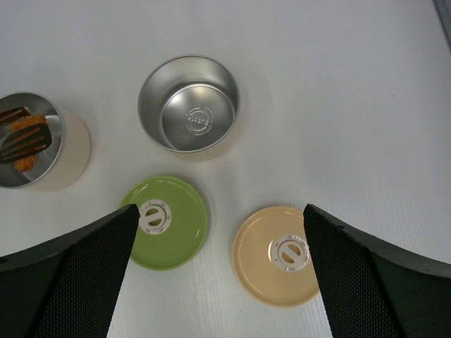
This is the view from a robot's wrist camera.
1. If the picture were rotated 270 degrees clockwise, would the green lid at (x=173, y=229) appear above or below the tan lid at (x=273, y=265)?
below
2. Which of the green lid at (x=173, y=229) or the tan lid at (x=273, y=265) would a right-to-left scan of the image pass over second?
the green lid
